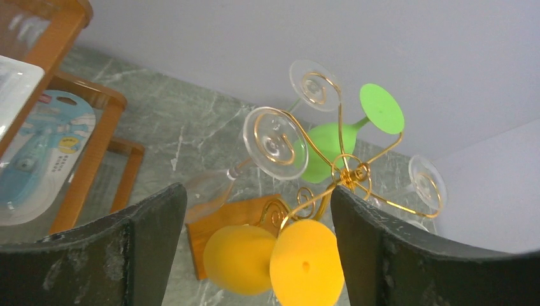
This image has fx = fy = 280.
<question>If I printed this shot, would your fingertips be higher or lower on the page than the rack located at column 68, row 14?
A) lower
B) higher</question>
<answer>A) lower</answer>
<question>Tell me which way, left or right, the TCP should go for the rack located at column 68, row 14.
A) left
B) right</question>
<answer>A) left</answer>
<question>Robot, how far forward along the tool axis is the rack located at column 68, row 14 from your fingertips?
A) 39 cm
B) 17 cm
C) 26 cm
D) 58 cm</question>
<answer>B) 17 cm</answer>
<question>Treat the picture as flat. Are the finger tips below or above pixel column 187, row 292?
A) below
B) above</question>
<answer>B) above</answer>
